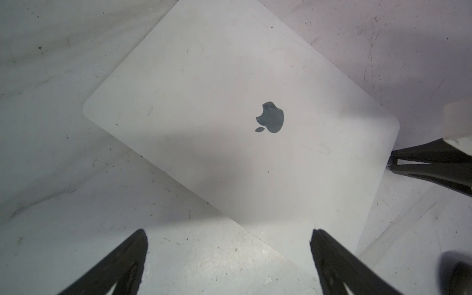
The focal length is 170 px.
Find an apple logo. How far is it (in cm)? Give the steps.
Location: (271, 119)
Edge pixels: (262, 110), (282, 125)
Size in pixels = √((282 - 262)² + (125 - 110)²) = 25 px
Actual size ≈ 2.6 cm
Distance from the camera = focal length × actual size / size in pixels = 170 × 2.6 / 25 = 17.7 cm
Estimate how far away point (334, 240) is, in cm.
8.3
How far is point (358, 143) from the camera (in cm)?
19.8
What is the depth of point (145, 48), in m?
0.171
